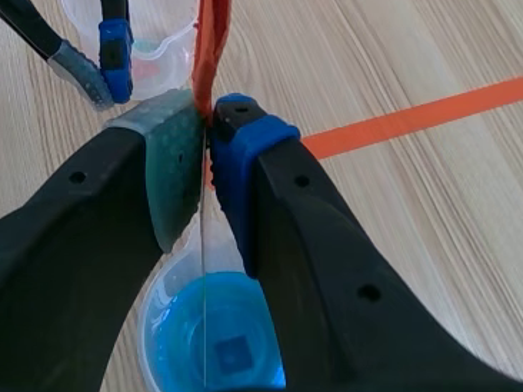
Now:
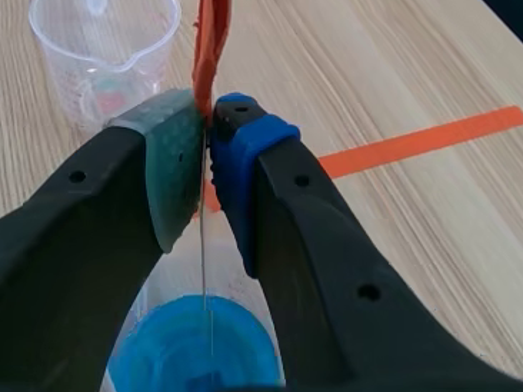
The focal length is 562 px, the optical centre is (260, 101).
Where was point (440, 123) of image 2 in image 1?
[470, 89]
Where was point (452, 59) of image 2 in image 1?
[489, 16]
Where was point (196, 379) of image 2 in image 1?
[224, 343]
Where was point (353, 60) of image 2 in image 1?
[386, 19]
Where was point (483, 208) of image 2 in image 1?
[505, 179]
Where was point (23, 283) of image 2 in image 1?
on the gripper
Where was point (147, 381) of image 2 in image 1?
[181, 344]
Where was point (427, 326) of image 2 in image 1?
on the gripper
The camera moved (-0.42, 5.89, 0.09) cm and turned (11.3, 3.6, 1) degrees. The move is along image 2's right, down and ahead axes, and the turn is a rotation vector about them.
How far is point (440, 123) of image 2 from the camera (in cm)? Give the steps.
Same point in image 1: (470, 89)
Lens distortion: small
With the camera's turn undone = (470, 89) rotated by (-11.3, -3.6, -1) degrees = (434, 197)
Shift in y = 197 - 123 = 74 px
Pixels from centre = 197 - 101 = 96 px
Depth = (focal length * move down - pixels from centre * move ahead) / shift = (562 * 5.89 - 96 * 0.09) / 74 = (3310.18 - 8.64) / 74 = 3301.54 / 74 = 44.6 cm
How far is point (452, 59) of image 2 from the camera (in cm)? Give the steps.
Same point in image 1: (489, 16)
Lens distortion: small
With the camera's turn undone = (489, 16) rotated by (-11.3, -3.6, -1) degrees = (446, 125)
Shift in y = 125 - 59 = 66 px
Pixels from centre = 125 - 101 = 24 px
Depth = (focal length * move down - pixels from centre * move ahead) / shift = (562 * 5.89 - 24 * 0.09) / 66 = (3310.18 - 2.16) / 66 = 3308.02 / 66 = 50.1 cm
